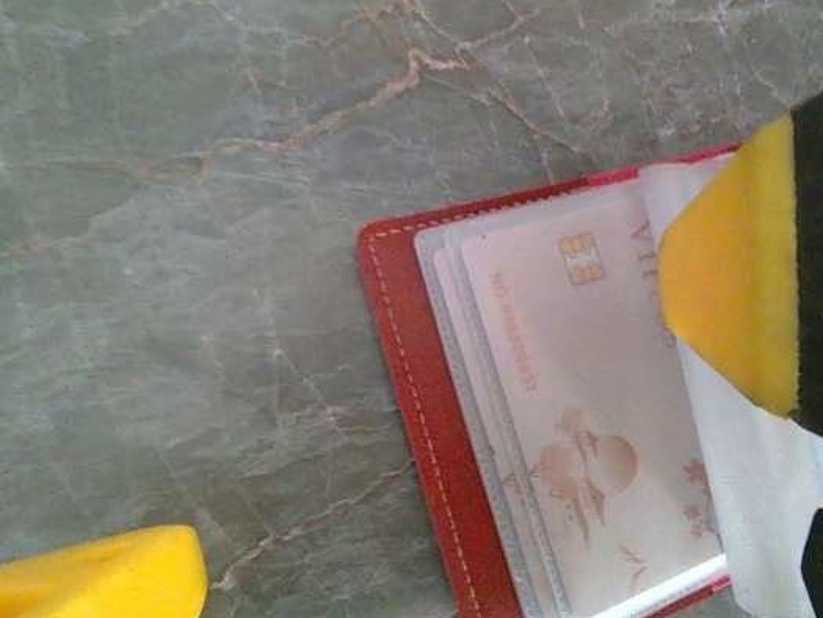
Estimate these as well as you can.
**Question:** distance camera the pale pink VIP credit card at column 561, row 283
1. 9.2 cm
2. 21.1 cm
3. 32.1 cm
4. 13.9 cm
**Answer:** 4

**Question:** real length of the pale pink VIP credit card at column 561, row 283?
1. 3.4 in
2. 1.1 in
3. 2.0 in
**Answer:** 1

